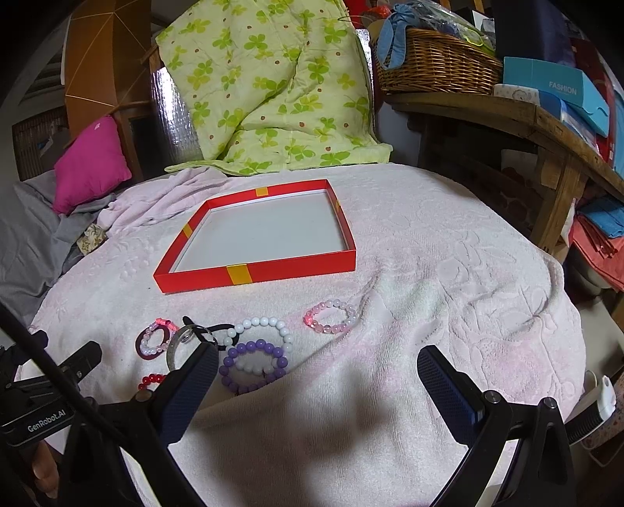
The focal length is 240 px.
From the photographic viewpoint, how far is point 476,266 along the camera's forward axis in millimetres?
275

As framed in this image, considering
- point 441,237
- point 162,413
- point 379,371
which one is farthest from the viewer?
point 441,237

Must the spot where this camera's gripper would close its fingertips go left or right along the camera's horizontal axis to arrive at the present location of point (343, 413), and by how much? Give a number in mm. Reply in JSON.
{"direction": "right", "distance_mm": 19}

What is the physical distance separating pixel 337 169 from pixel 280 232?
382 mm

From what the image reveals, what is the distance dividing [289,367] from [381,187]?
443mm

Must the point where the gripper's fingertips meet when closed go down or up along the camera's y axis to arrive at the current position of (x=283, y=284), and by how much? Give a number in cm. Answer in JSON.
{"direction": "up", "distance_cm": 2.6}

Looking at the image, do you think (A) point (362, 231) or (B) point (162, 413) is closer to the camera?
(B) point (162, 413)

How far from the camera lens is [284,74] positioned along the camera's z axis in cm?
68.6

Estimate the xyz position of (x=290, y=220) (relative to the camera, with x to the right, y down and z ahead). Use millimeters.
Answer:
(-42, -90, 388)

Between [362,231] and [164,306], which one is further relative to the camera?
[362,231]

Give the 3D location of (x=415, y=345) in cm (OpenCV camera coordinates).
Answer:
(9.0, 6.3, 19.8)

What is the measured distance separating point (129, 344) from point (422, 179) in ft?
2.23

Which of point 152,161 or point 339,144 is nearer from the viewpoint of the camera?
point 339,144

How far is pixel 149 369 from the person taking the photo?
19.8 cm

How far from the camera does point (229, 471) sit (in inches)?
4.98

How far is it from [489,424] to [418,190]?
0.52 meters

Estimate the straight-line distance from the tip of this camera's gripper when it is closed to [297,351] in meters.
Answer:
0.09

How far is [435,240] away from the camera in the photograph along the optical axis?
32.8 centimetres

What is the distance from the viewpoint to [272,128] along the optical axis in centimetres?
76.9

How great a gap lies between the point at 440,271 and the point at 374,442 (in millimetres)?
217

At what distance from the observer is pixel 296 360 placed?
20.0 cm

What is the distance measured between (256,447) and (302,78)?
1.07m

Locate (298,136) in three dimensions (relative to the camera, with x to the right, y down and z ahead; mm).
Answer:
(-66, -500, 762)

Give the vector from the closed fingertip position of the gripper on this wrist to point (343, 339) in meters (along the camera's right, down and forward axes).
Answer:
(0.022, 0.019, 0.070)

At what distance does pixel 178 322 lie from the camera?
245 millimetres

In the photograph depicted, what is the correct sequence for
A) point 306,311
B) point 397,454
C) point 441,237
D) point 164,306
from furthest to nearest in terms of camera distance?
point 441,237, point 164,306, point 306,311, point 397,454

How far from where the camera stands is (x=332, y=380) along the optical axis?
18.3 centimetres
